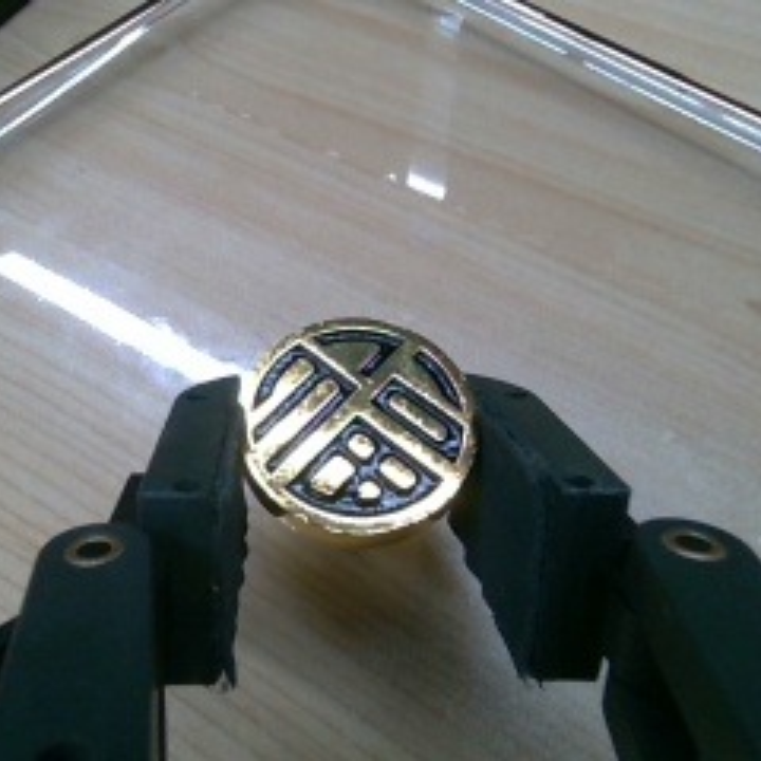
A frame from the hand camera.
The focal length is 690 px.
Question: Ignore everything else; how wide is the round gold medallion-shaped knob at pixel (353, 394)?
Answer: 0.027 m

Question: How far away does the round gold medallion-shaped knob at pixel (353, 394) sit from the point where this was shot?
Answer: 0.083 m

